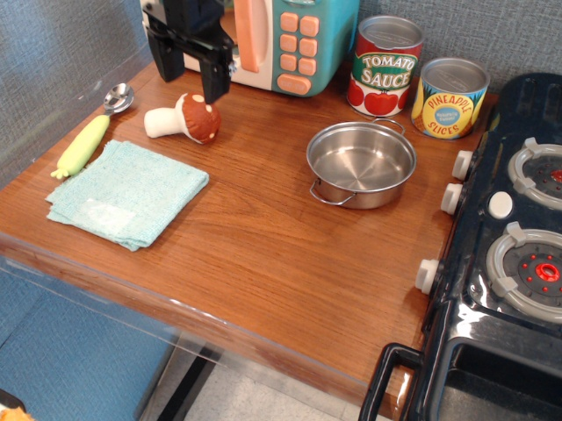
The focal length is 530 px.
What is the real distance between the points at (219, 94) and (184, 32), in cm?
6.5
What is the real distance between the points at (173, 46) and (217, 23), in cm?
4.9
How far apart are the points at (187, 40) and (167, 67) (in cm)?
4.2
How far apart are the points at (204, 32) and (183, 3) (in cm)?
3.1
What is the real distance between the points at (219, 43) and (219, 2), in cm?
4.6
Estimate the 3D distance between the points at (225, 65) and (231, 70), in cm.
0.9
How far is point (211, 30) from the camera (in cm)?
45.6
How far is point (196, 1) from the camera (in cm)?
43.8
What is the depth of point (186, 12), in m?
0.437
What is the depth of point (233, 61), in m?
0.457
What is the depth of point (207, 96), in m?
0.485
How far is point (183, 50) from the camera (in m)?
0.480
